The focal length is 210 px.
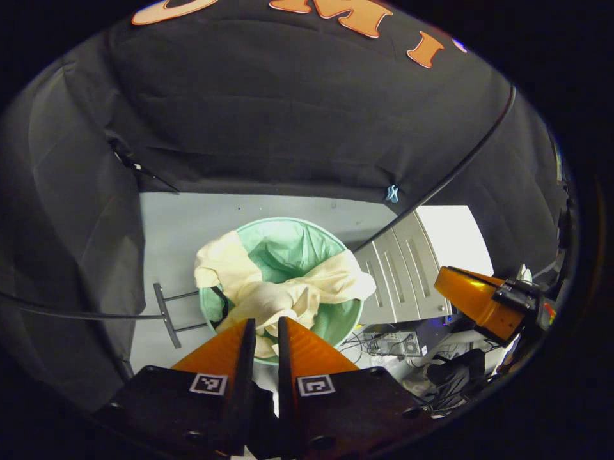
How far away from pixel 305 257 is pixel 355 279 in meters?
0.169

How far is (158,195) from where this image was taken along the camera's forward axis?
2.749 feet

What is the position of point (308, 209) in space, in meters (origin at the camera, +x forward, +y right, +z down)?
(1.079, 0.010, -0.124)

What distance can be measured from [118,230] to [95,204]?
174 millimetres

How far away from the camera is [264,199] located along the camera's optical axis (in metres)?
1.025

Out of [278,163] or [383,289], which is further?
[278,163]

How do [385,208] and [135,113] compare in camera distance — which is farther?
[385,208]

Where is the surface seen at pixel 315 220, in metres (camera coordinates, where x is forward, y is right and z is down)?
(1.053, 0.046, -0.054)

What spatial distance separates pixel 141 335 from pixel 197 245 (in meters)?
0.534

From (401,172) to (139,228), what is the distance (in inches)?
51.83

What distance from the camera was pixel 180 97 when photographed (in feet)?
1.370

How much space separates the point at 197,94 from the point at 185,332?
966 mm

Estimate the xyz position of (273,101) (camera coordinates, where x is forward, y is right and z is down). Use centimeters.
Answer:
(55.9, -8.9, -49.2)

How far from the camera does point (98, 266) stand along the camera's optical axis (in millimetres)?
421

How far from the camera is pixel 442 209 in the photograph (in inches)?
23.74

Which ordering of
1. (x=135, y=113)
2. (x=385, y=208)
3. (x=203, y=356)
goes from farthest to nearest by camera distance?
1. (x=385, y=208)
2. (x=135, y=113)
3. (x=203, y=356)

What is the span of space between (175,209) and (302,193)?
26.17 inches

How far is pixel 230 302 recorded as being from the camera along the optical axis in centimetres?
42.5

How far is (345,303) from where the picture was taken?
0.498 m

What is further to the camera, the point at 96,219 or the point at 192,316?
the point at 192,316

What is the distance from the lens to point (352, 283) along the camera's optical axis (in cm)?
48.8

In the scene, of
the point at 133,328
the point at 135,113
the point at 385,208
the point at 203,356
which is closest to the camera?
the point at 203,356

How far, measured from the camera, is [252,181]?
3.083ft
